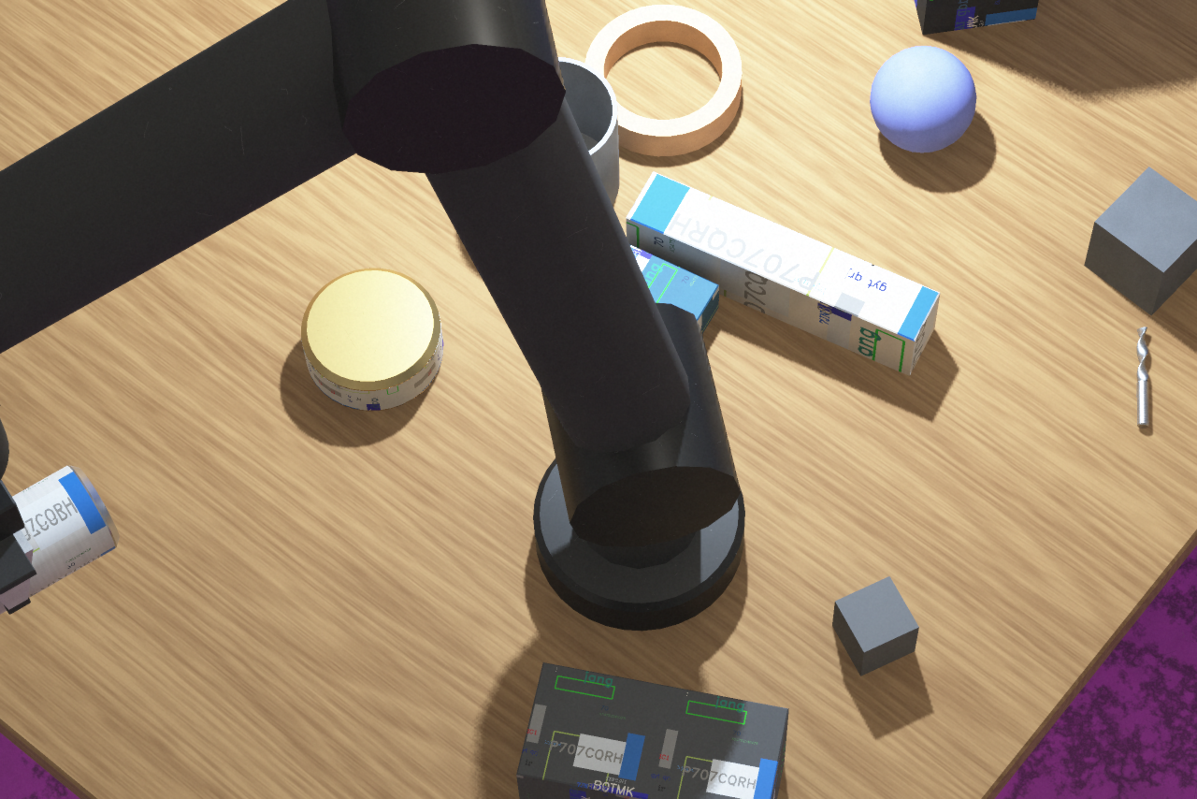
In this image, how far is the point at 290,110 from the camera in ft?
4.200

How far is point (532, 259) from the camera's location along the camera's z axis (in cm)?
141.2

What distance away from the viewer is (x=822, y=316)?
6.001 feet

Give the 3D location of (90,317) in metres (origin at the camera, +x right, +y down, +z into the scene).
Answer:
(-0.316, -0.051, 1.872)

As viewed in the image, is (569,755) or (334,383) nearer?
(569,755)

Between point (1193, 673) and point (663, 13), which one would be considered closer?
point (663, 13)

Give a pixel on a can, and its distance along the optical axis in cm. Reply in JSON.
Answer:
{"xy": [372, 339], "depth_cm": 182.0}

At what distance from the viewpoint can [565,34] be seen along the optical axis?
1962 mm

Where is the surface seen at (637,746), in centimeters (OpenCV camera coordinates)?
(2.1, 18.9, 164.3)

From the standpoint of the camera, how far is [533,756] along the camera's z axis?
1.641m

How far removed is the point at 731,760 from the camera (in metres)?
1.638

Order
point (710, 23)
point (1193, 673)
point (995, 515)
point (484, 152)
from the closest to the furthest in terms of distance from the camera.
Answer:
point (484, 152) < point (995, 515) < point (710, 23) < point (1193, 673)

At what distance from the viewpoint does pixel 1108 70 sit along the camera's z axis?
1.939 meters

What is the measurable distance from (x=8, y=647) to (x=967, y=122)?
668mm

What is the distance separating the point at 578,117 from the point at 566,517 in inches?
11.31

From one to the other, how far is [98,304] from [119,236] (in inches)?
22.05

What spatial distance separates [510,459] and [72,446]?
0.267m

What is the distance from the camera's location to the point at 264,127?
128.6cm
